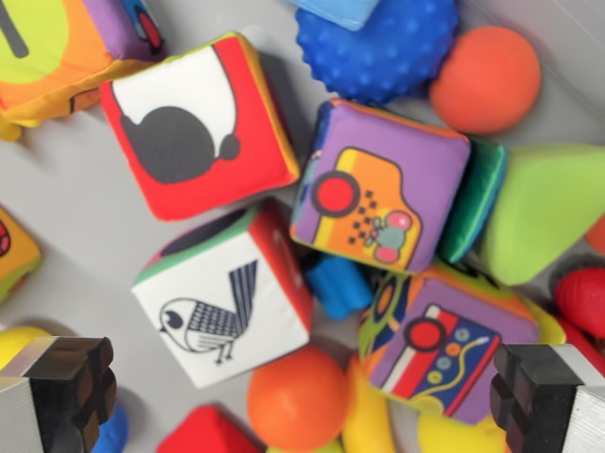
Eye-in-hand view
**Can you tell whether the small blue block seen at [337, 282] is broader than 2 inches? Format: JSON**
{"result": false}

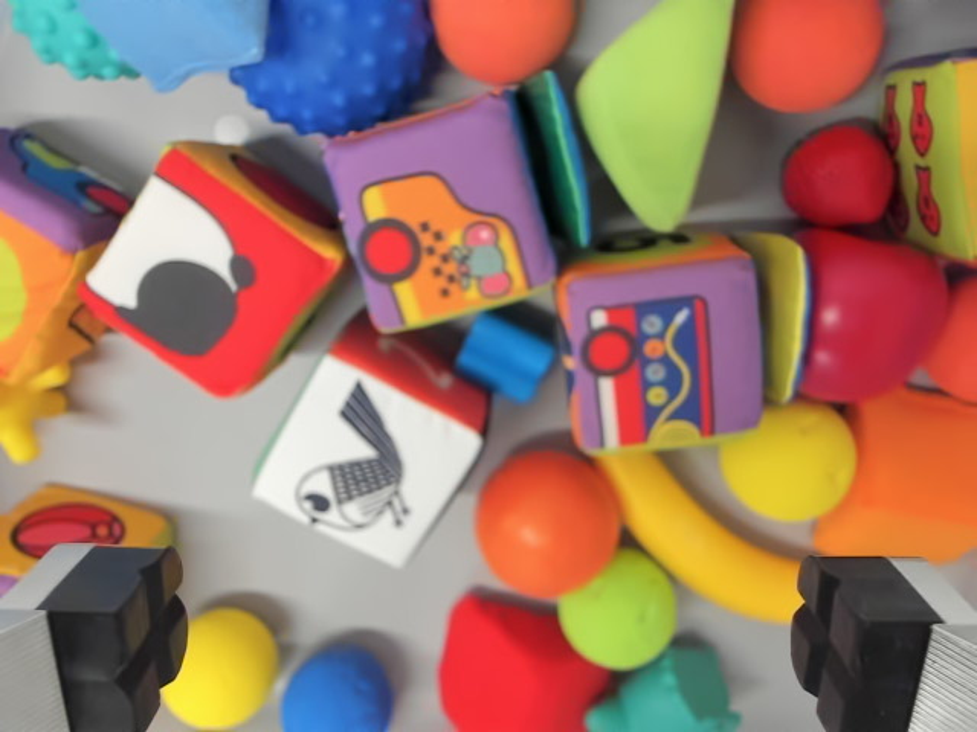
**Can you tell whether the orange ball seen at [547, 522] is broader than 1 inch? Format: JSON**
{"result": true}

